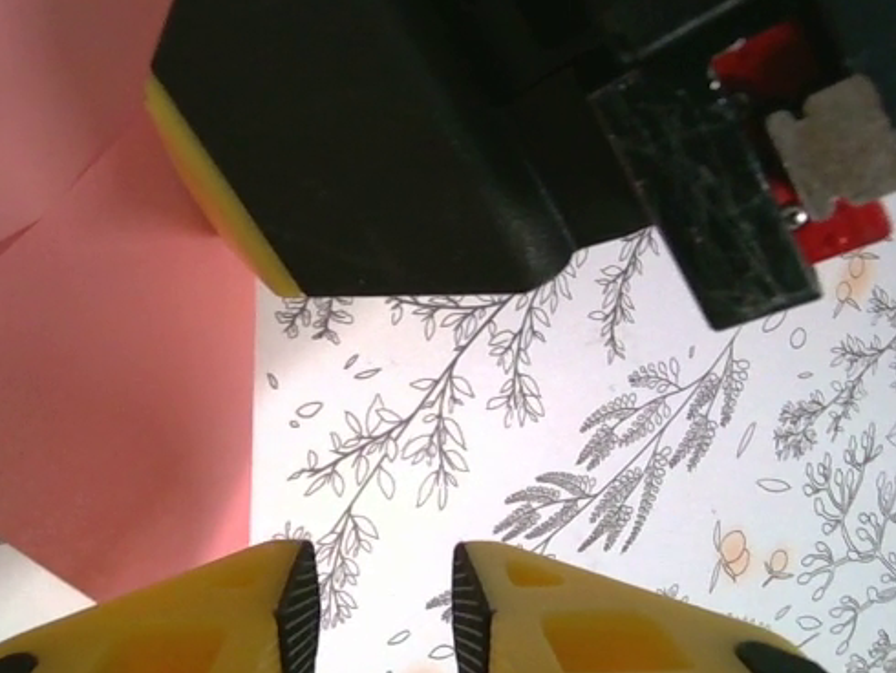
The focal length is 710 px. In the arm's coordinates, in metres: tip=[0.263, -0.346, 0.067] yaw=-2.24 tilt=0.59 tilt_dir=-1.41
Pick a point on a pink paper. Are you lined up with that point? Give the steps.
Pink paper: pixel (70, 401)
Spot straight below the gripper: (276, 481)
Gap right in the picture: about -0.037 m
Gap up in the picture: about 0.018 m
Picture right, in the arm's axes = (cos(yaw), sin(yaw)) = (cos(-2.24), sin(-2.24)) = (-0.620, -0.784)
Picture up, in the arm's axes = (-sin(yaw), cos(yaw)) = (0.784, -0.620)
Move = gap right * picture right + gap up * picture up = -0.037 * (-0.620, -0.784) + 0.018 * (0.784, -0.620) = (0.037, 0.018) m
Target = tip + move = (0.263, -0.346) + (0.037, 0.018) = (0.300, -0.328) m
Length of the move = sqrt(0.037^2 + 0.018^2) = 0.041 m
Lined up (within 0.02 m)? 0.041 >= 0.02, so no
